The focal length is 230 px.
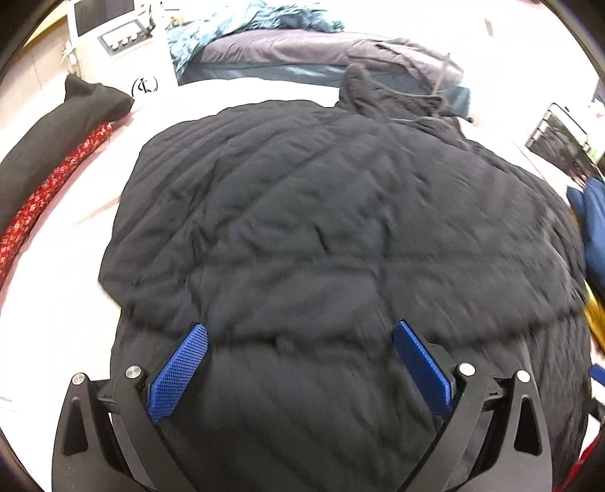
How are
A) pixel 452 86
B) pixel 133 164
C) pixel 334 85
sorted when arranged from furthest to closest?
1. pixel 334 85
2. pixel 452 86
3. pixel 133 164

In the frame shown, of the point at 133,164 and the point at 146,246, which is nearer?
the point at 146,246

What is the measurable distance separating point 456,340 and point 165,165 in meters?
0.23

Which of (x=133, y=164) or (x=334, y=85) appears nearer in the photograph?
(x=133, y=164)

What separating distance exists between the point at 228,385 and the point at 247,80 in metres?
0.49

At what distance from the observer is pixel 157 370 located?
0.217 ft

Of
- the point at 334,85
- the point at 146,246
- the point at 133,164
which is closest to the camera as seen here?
the point at 146,246

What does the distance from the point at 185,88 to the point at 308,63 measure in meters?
0.57

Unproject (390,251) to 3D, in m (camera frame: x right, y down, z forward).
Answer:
(0.050, -0.002, 0.124)

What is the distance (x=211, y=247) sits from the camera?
0.428 ft

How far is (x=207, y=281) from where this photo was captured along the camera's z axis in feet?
0.40

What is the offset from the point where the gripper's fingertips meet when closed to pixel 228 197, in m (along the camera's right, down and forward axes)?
(-0.045, -0.069, 0.002)

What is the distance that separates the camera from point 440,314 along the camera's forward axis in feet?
0.35

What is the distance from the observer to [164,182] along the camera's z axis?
0.466 ft

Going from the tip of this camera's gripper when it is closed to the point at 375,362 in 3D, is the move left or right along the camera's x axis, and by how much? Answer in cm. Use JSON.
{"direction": "right", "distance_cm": 3.8}

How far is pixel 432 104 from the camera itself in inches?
10.36

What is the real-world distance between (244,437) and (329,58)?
0.97 metres

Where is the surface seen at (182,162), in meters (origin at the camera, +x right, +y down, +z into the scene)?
(-0.090, -0.069, 0.148)

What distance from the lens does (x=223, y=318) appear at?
11.2 cm

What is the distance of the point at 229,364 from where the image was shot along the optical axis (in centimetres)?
10.6

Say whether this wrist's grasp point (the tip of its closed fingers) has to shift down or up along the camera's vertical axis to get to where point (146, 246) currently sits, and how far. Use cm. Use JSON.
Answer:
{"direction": "up", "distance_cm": 4.0}

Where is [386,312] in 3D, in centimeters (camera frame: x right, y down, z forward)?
(4.3, 3.0, 11.0)

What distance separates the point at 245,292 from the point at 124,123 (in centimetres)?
43.8

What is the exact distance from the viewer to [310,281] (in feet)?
0.39

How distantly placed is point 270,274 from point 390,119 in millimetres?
223

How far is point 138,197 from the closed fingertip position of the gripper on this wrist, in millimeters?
146
